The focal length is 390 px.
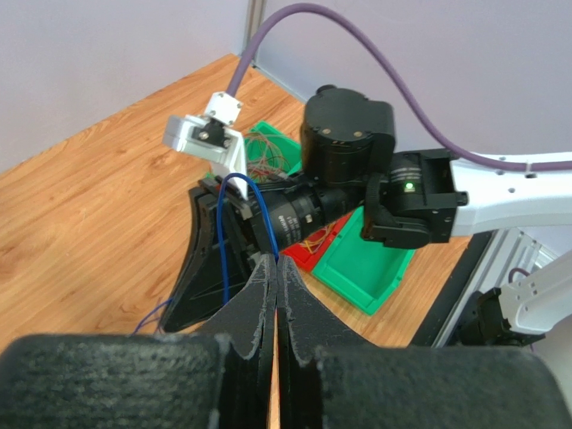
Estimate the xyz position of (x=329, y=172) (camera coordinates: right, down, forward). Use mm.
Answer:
(33, -32, 299)

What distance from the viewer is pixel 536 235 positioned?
82.3 centimetres

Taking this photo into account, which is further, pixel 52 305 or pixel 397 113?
pixel 397 113

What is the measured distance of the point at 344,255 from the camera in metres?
0.703

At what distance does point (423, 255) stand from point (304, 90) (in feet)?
1.644

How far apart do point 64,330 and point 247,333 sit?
0.570m

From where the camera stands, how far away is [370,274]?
0.692 meters

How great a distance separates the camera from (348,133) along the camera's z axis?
269mm

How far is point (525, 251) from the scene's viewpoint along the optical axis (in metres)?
0.805

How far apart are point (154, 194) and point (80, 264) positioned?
0.563ft

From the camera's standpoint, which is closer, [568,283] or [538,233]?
[568,283]

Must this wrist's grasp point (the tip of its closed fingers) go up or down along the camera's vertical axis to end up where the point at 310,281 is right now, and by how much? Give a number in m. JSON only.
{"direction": "down", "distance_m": 0.094}

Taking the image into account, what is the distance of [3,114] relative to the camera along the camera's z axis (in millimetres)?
584

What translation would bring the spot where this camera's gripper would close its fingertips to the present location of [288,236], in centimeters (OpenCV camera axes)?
(0.5, -0.3, 16.6)

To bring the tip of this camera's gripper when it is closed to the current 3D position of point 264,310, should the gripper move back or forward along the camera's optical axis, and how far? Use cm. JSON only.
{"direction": "back", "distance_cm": 5.6}

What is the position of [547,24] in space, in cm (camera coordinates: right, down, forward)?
(40.0, -29.1, 59.7)

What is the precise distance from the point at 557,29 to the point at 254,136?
1.667 feet

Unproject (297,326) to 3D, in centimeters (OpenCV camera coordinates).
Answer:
(0.2, 2.4, 8.2)

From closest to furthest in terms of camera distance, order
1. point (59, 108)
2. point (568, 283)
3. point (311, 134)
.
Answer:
point (311, 134), point (568, 283), point (59, 108)

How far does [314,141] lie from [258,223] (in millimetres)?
74

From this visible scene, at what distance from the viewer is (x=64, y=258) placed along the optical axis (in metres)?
0.592

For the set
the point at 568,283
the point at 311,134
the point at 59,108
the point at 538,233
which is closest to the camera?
the point at 311,134

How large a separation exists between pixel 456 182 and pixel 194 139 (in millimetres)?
212

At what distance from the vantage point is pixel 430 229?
1.069 feet

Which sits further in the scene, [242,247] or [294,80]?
[294,80]

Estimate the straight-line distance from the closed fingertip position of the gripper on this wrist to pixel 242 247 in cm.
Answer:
15.6

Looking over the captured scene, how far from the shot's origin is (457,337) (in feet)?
2.110
